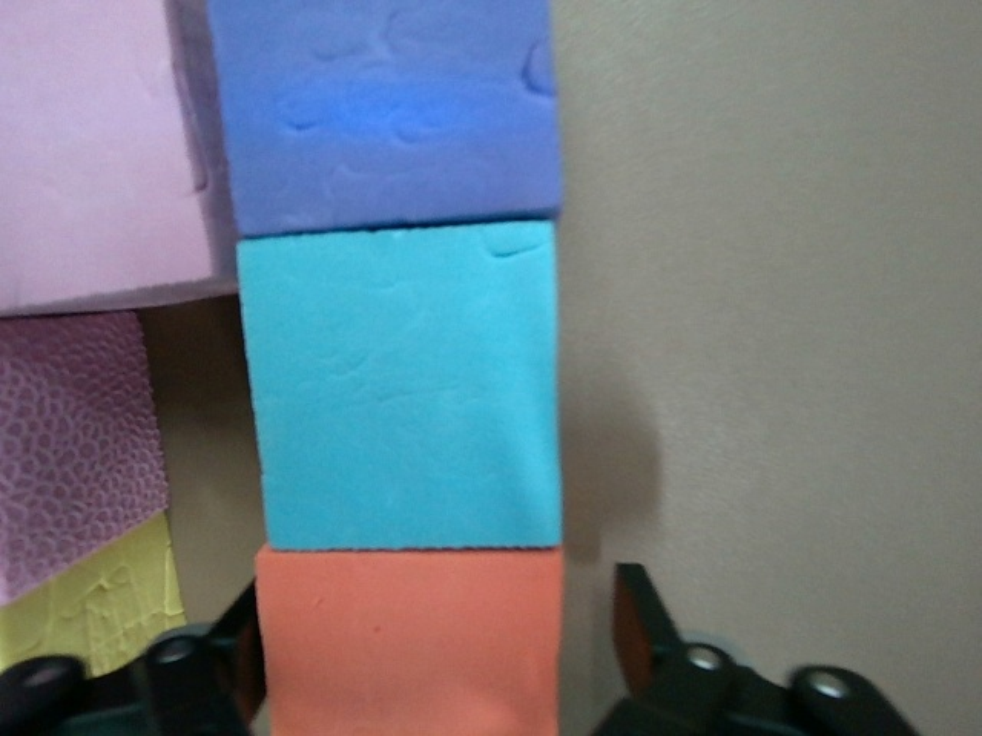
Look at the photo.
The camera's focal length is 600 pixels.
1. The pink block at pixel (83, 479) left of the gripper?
Yes.
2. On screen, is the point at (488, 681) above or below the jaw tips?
Below.
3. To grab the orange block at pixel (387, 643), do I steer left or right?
Left.
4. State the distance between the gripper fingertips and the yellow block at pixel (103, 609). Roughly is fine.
9 centimetres.
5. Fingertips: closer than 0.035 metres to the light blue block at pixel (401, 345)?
No.
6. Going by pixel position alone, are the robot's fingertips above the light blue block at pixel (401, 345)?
No.
